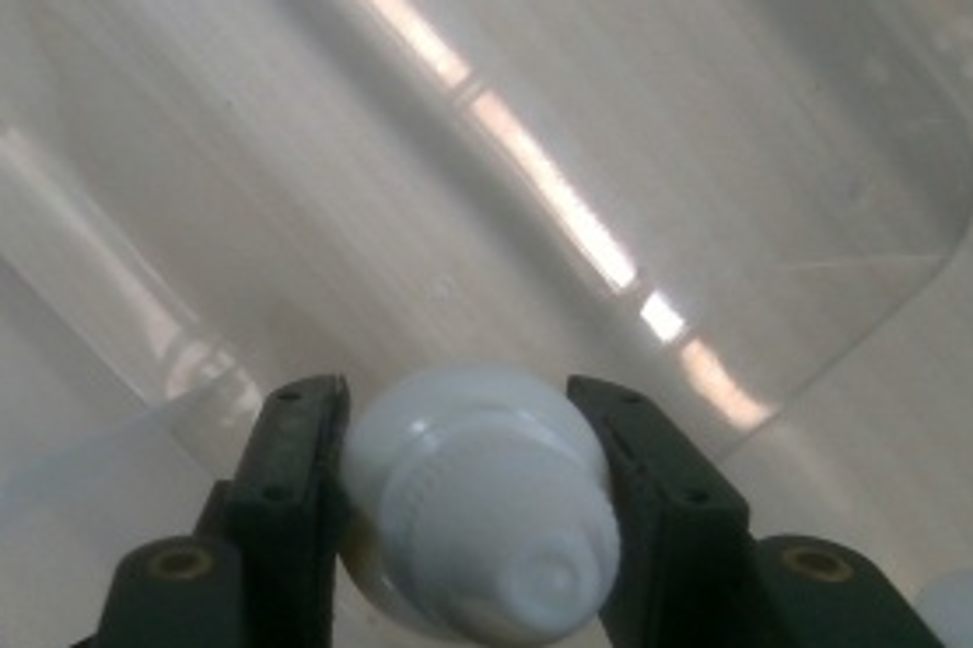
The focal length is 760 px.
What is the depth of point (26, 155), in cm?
16.9
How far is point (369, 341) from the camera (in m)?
0.174
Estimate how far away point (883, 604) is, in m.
0.063
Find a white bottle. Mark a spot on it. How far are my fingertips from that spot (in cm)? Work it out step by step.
Where the fingertips would meet: pixel (440, 429), depth ~ 11.2 cm
White bottle: pixel (481, 544), depth ~ 7.0 cm
Ahead = object depth - fingertip depth = 7.0 - 11.2 = -4.2 cm
Right of the fingertips ~ 0.1 cm
Down from the fingertips ~ 0.8 cm
Total distance = sqrt(ahead**2 + right**2 + down**2) = sqrt((-4.2)**2 + 0.1**2 + 0.8**2) = 4.3 cm
